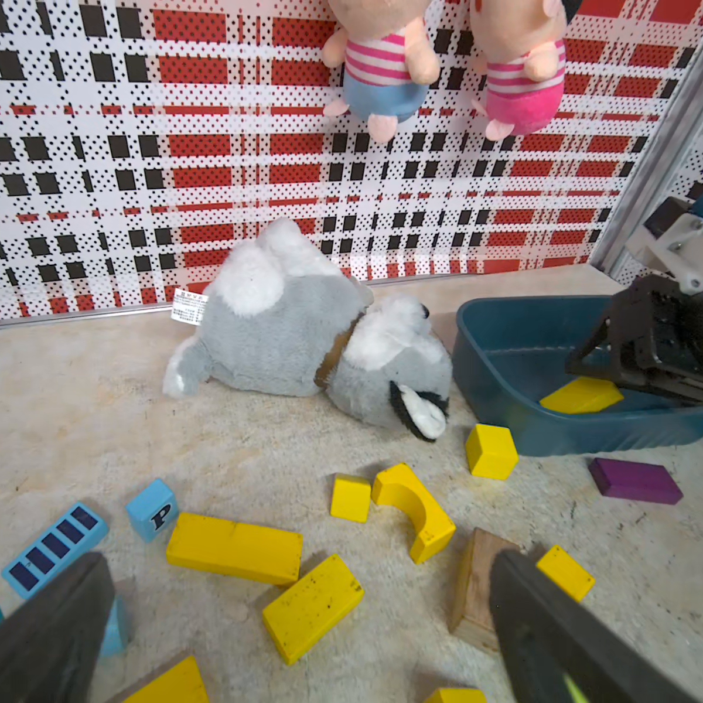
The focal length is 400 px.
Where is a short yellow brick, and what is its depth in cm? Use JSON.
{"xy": [313, 607], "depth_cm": 24.8}
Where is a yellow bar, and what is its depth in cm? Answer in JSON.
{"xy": [234, 549], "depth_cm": 27.1}
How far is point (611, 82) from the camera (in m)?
0.538
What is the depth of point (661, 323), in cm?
26.9
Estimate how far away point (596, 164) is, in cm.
61.1
